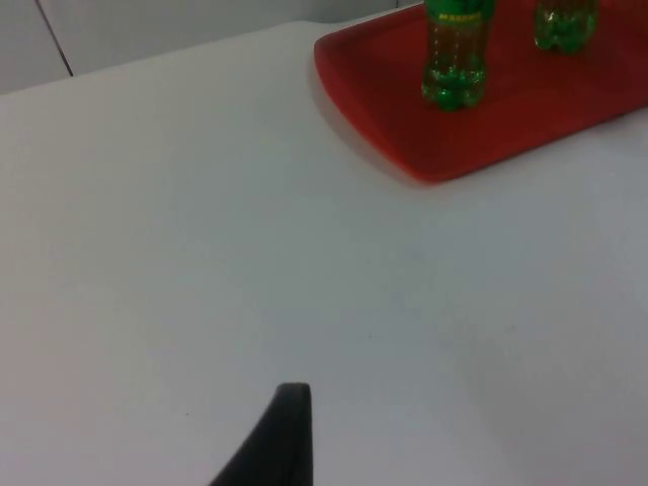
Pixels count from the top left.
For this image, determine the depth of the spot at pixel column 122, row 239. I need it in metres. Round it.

In this image, the depth of the spot at pixel column 122, row 239 is roughly 0.54 meters.

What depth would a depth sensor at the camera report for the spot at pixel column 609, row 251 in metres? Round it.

The distance from the camera to the spot at pixel column 609, row 251 is 0.49 meters.

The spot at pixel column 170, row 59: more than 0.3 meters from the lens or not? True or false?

true

